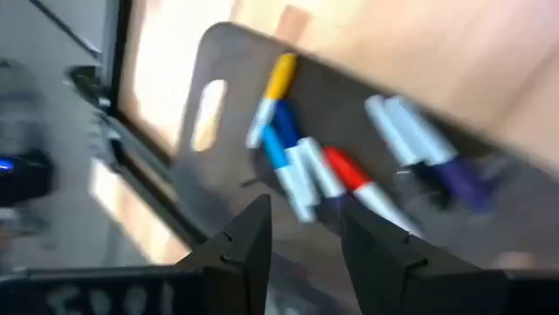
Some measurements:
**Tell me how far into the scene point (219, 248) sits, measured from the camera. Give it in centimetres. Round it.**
About 7cm.

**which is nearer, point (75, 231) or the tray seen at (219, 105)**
The tray seen at (219, 105).

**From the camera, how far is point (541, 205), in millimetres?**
About 165mm.

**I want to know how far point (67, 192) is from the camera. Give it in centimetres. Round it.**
About 264cm.

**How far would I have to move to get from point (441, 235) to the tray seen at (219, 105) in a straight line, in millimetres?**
About 219mm.

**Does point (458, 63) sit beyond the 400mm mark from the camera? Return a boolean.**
False

